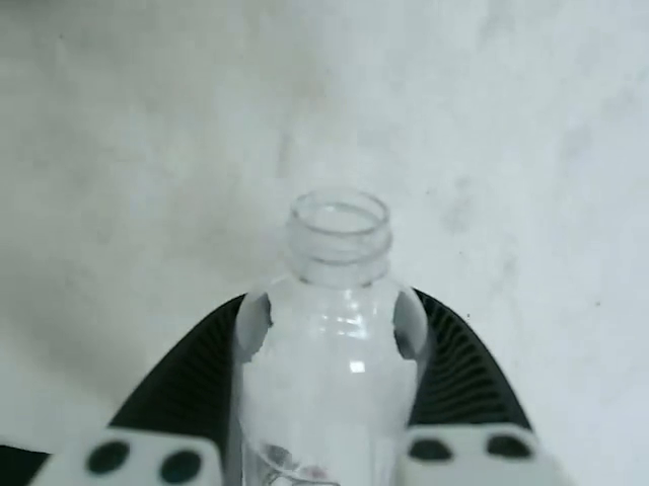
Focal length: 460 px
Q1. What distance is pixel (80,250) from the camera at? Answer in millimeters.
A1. The depth of pixel (80,250) is 195 millimeters.

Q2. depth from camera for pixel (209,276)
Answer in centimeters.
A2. Relative to the camera, pixel (209,276) sits at a depth of 19.7 centimeters.

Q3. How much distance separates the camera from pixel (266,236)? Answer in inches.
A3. Relative to the camera, pixel (266,236) sits at a depth of 7.2 inches.

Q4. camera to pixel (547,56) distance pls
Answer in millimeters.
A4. Looking through the camera, pixel (547,56) is about 140 millimeters away.

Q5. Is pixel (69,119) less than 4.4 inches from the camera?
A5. no

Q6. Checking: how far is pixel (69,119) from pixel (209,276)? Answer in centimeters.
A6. Pixel (209,276) lies at a distance from pixel (69,119) of about 7.9 centimeters.

